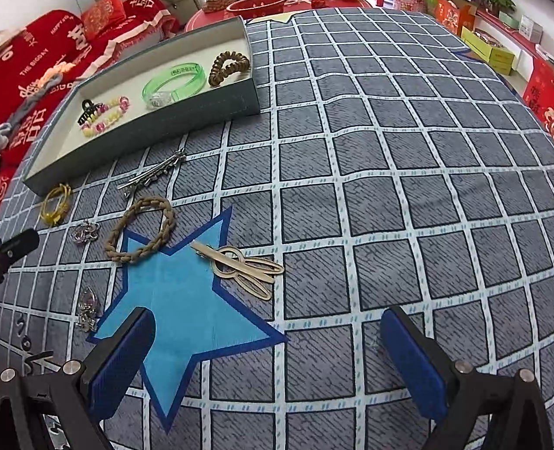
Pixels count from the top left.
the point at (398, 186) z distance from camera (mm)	156
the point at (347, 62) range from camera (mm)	239
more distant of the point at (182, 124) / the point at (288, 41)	point at (288, 41)
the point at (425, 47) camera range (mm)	246
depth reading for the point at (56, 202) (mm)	219
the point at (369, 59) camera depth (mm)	237
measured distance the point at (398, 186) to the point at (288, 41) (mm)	255
